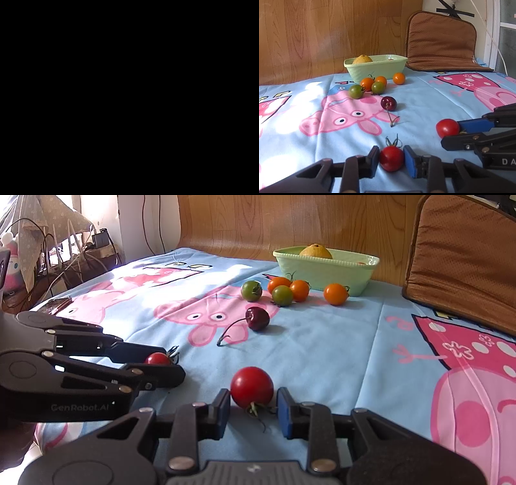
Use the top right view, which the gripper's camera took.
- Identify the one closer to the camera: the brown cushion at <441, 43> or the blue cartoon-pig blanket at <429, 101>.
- Going with the blue cartoon-pig blanket.
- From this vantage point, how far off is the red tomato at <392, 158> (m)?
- It's roughly 0.138 m from the lens.
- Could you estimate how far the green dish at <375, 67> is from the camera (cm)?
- I'd say 35.7 cm.
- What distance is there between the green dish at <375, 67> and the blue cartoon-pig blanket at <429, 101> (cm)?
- The distance is about 16.7 cm.
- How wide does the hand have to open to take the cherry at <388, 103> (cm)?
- Approximately 2.7 cm.
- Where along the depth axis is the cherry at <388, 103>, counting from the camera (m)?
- Its depth is about 0.240 m.
